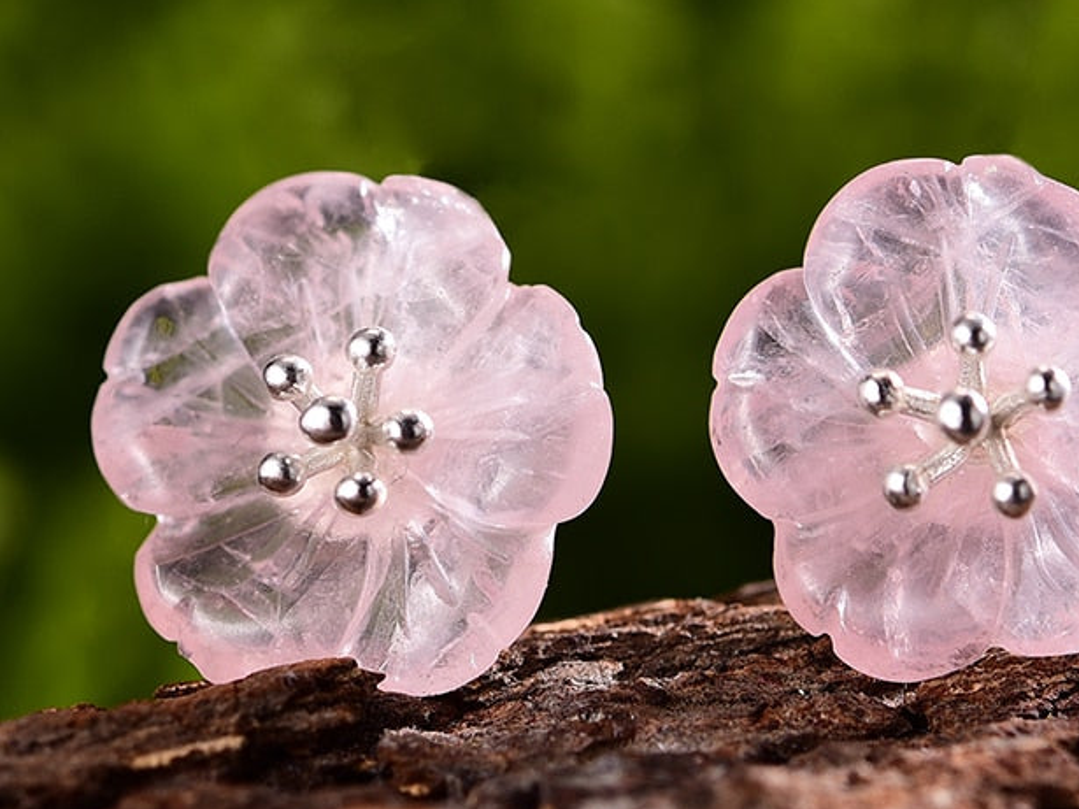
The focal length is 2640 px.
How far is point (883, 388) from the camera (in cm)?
7.0
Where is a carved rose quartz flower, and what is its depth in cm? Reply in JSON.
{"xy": [967, 420], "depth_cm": 6.9}
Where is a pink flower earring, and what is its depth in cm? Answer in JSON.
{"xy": [353, 436], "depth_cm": 7.1}
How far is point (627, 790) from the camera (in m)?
0.062
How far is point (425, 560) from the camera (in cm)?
7.2
